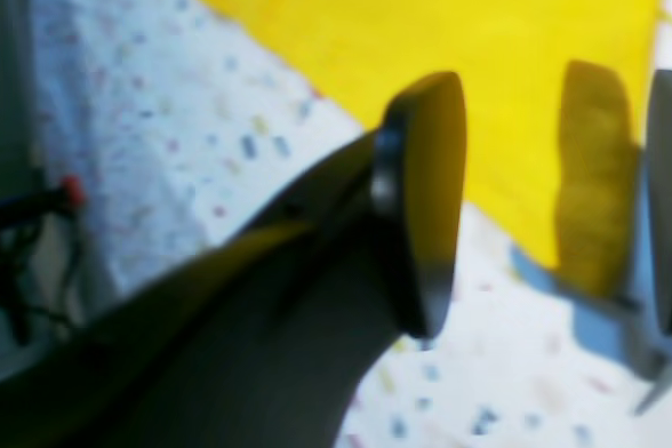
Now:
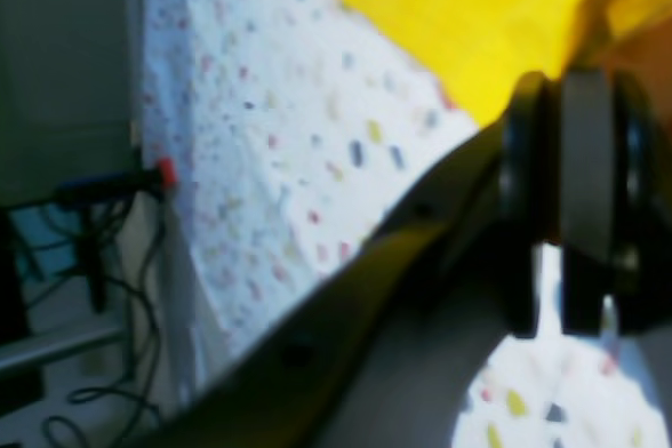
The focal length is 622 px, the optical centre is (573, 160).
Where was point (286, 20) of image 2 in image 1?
[171, 29]
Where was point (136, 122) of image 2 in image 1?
[35, 143]
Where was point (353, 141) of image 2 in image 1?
[244, 136]
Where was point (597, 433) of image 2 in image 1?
[461, 356]
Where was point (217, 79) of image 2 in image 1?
[114, 91]
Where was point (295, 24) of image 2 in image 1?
[180, 33]
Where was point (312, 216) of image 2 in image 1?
[217, 211]
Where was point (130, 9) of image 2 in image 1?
[17, 28]
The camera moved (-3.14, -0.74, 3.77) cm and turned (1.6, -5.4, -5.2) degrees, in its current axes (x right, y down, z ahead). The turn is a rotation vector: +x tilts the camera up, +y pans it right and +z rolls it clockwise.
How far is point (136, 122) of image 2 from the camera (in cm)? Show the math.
In image 1: (35, 143)
Lens distortion: small
Corrected for the turn = (35, 143) rotated by (-1.6, 5.4, 5.2) degrees = (133, 118)
Parallax in y = 118 − 122 = -4 px, too small to triangulate
Depth by eye ≈ 72.7 cm
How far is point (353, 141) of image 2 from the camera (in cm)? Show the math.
In image 1: (244, 136)
Lens distortion: small
Corrected for the turn = (244, 136) rotated by (-1.6, 5.4, 5.2) degrees = (318, 128)
Parallax in x = 318 − 353 = -35 px
Pixels from centre = 318 − 573 = -255 px
Depth = (focal length × move right − pixels from centre × move ahead) / parallax = (622 × (-3.14) − (-255) × 3.77) / (-35) = (-1953.08 − (-961.35)) / (-35) = -991.73 / (-35) = 28.3 cm
